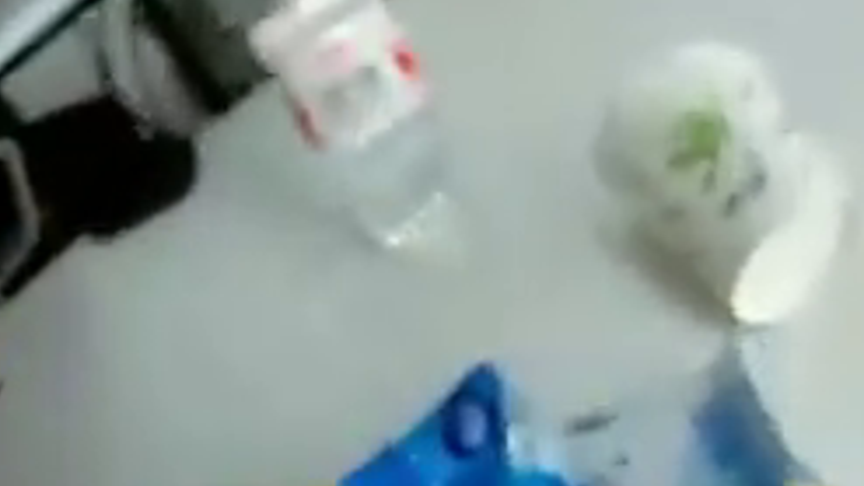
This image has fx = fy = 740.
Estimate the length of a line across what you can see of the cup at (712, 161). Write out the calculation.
Physical size ~ 9.2 cm
Edge pixels: (630, 79), (823, 272)
Size in pixels = sqrt((823 - 630)**2 + (272 - 79)**2) = 273 px
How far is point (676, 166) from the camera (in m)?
0.23
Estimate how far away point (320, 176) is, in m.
0.39
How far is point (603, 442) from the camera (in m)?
0.21
